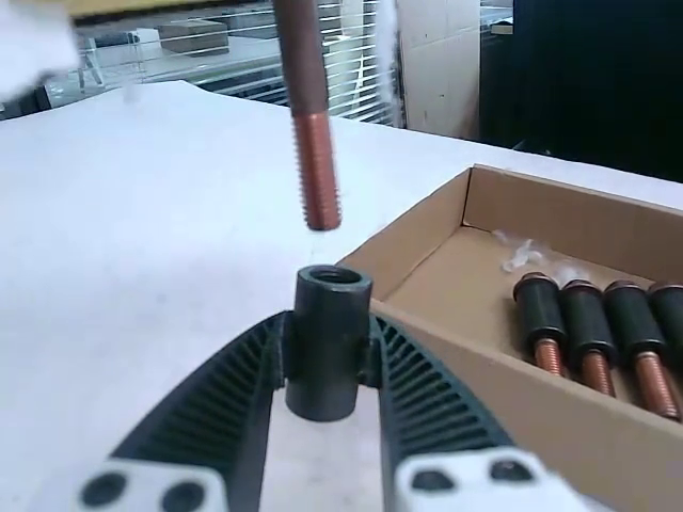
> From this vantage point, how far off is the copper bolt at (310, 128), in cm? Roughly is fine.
Around 10 cm.
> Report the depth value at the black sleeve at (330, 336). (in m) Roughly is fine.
Looks like 0.12 m.
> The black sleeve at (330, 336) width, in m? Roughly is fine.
Somewhere near 0.02 m.
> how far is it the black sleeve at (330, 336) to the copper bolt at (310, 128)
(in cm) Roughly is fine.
5 cm
